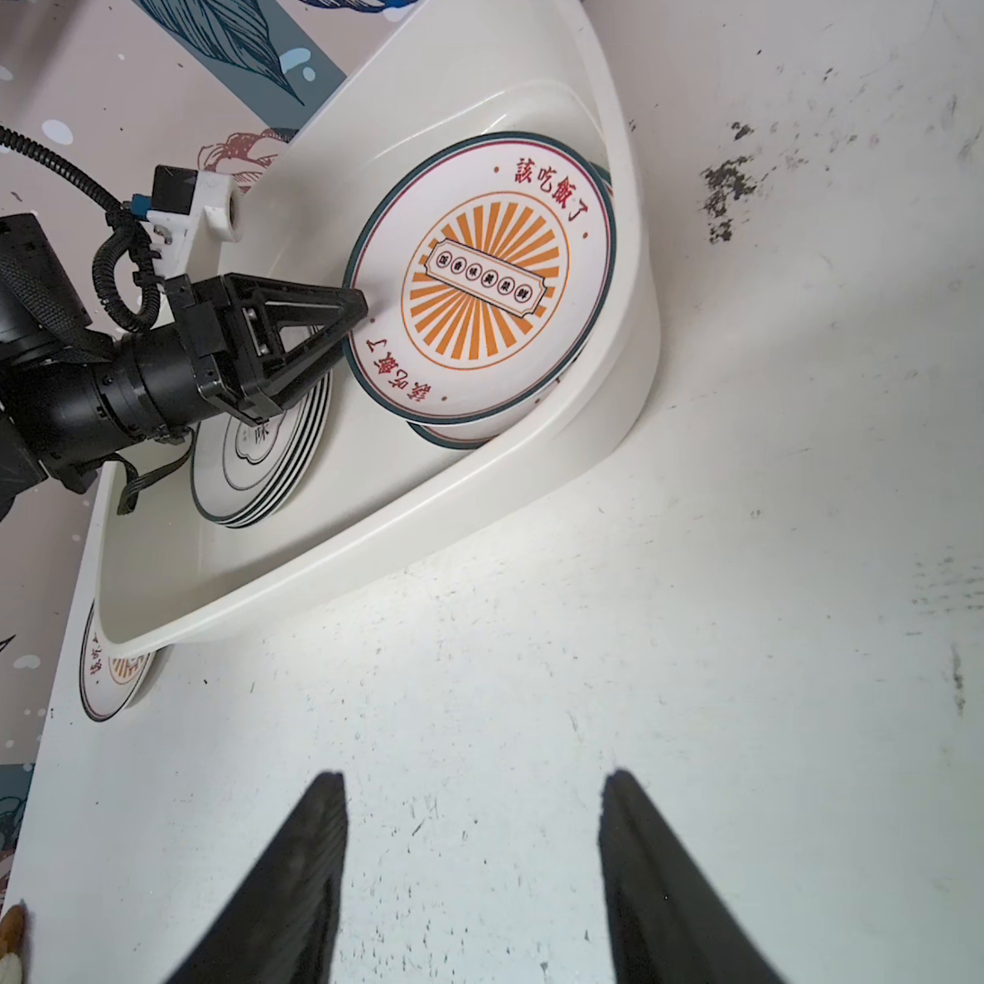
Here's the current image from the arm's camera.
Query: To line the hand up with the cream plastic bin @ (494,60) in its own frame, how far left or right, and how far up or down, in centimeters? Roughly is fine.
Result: 2 centimeters to the right, then 15 centimeters up
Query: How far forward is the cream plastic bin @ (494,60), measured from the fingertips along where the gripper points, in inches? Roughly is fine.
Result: 15 inches
